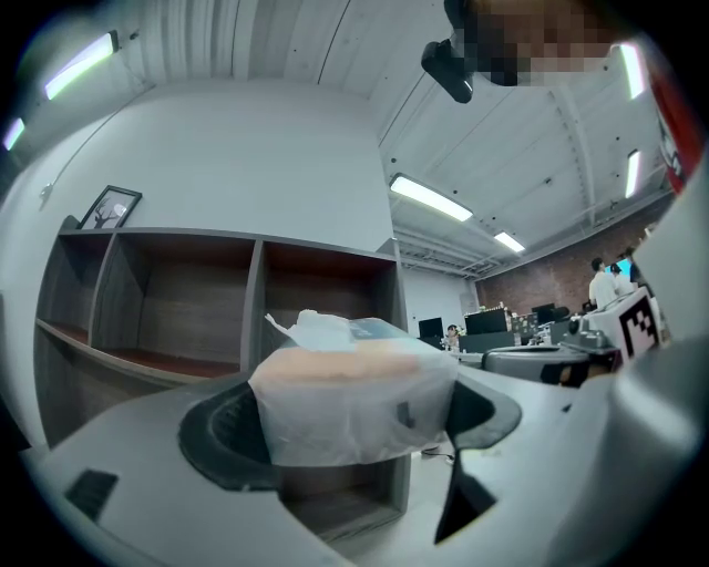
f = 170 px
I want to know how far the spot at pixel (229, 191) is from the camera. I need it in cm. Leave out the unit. 37.0
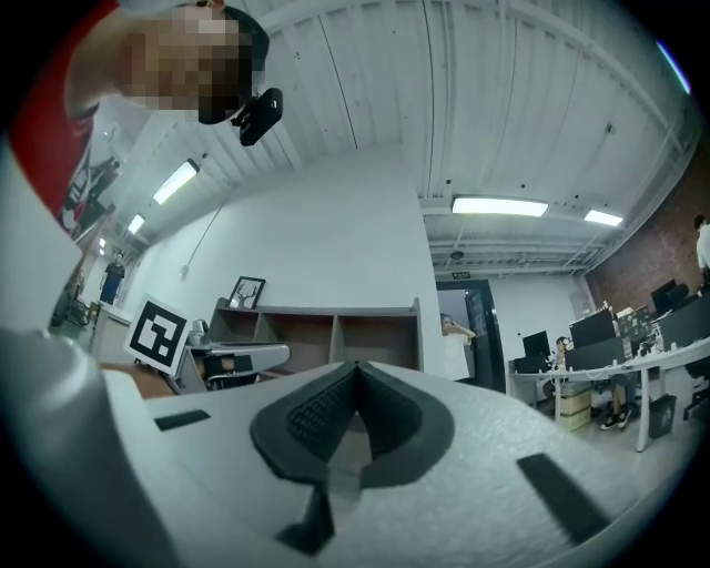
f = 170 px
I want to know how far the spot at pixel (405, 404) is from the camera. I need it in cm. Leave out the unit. 6.4
